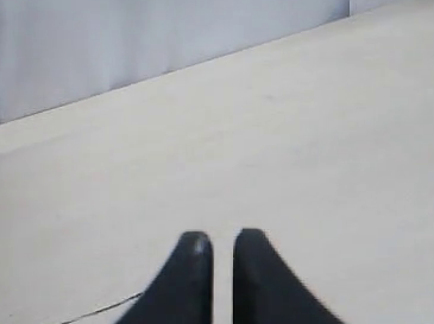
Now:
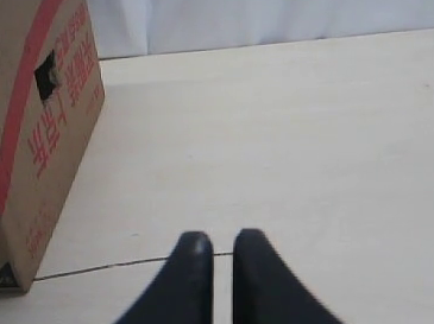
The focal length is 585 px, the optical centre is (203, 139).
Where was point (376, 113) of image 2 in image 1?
[228, 132]
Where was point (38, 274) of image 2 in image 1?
out of view
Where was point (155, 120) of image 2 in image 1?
[16, 189]
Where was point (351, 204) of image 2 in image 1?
[218, 225]
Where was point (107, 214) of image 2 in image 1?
out of view
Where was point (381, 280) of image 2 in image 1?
hidden
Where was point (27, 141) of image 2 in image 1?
out of view
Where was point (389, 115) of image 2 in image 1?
[240, 131]
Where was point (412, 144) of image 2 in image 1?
[263, 153]
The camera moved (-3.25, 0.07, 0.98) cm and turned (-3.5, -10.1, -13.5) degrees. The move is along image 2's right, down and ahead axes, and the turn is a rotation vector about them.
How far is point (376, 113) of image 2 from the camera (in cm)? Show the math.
Match in image 1: (228, 132)
Lens distortion: small
With the camera's turn undone = (228, 132) rotated by (3.5, 10.1, 13.5) degrees = (338, 114)
Disparity in x = 338 - 376 = -38 px
Pixels from centre = 338 - 203 = 135 px
Depth = (focal length · move right - pixels from centre · move ahead) / disparity = (585 · (-3.25) - 135 · 0.98) / (-38) = (-1901.25 - 132.3) / (-38) = -2033.55 / (-38) = 53.5 cm
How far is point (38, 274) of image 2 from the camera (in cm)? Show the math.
Match in image 1: out of view, so can't triangulate
Depth ≈ 40.4 cm
